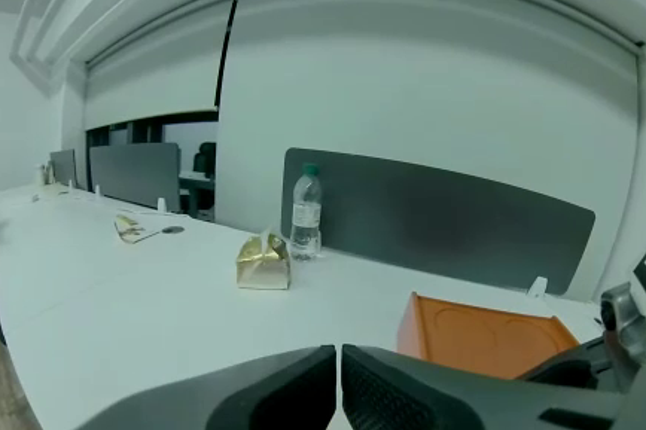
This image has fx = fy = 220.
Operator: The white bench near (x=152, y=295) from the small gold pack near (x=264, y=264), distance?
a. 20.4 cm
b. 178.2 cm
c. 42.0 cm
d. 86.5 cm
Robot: a
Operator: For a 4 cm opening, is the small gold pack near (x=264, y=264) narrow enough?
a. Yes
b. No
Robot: b
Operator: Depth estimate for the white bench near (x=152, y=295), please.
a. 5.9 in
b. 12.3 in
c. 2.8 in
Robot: b
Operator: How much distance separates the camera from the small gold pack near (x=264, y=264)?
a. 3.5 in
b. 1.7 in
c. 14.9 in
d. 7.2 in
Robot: c
